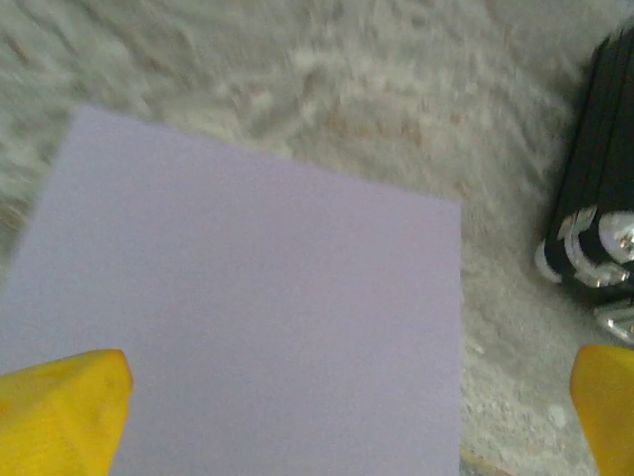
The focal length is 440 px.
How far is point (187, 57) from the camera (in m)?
0.23
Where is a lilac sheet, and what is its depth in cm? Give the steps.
Location: (277, 296)
Opposite edges: (14, 267), (459, 384)
Size in pixels = √((459 − 14)² + (384 − 267)²) = 460 px
Real size ≈ 20.0 cm
Distance from the camera = focal length × real size / size in pixels = 440 × 20.0 / 460 = 19.1 cm
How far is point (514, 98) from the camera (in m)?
0.29
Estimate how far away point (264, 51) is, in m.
0.24
